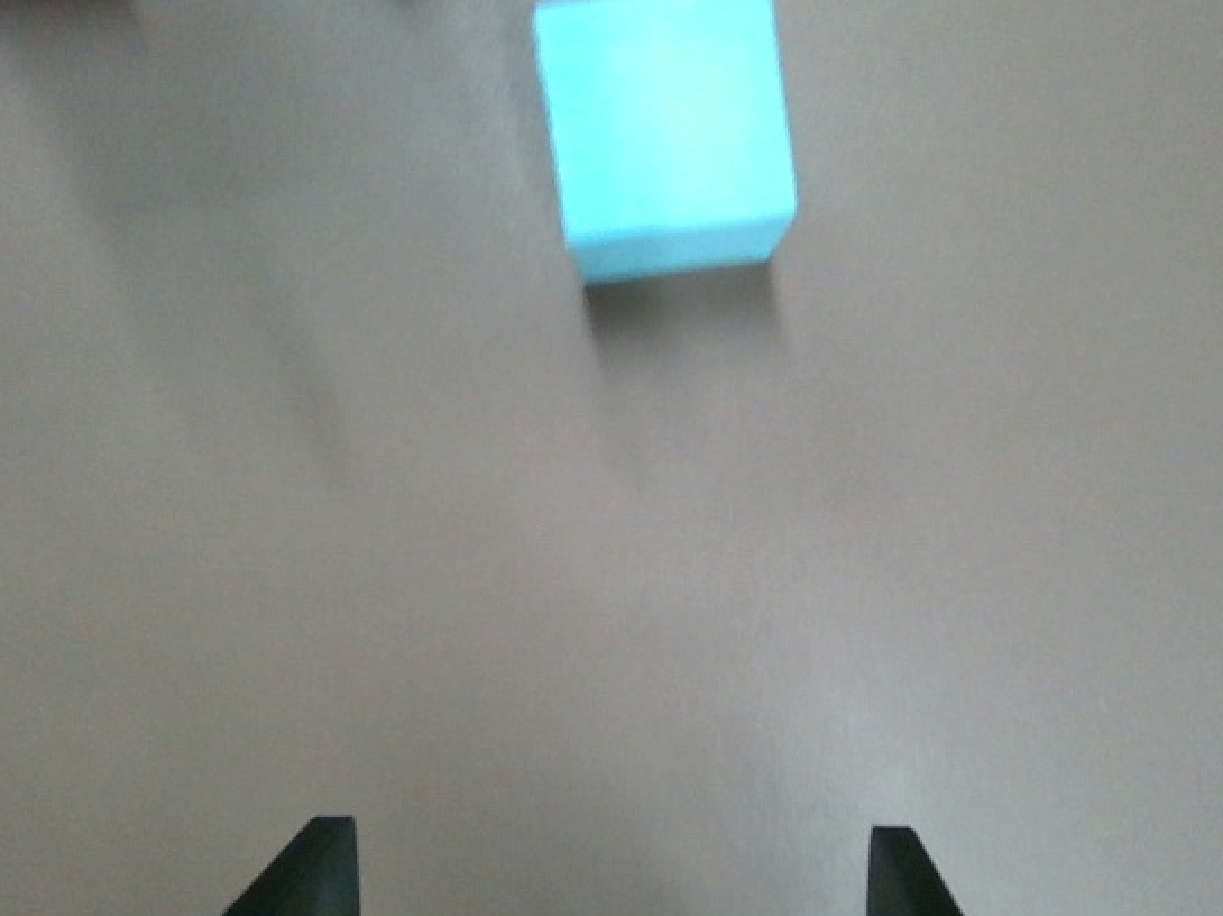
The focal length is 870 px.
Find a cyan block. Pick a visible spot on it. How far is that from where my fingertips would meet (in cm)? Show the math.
Where the fingertips would meet: pixel (614, 870), depth ≈ 16.4 cm
Cyan block: pixel (665, 95), depth ≈ 22.1 cm
Ahead = object depth - fingertip depth = 22.1 - 16.4 = 5.7 cm
Right of the fingertips ≈ 0.9 cm
Down from the fingertips ≈ -17.6 cm
Distance = √(ahead² + right² + down²) = √(5.7² + 0.9² + (-17.6)²) = 18.5 cm
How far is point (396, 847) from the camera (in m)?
0.308
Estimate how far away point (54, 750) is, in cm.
30.0
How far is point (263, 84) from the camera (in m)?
0.273
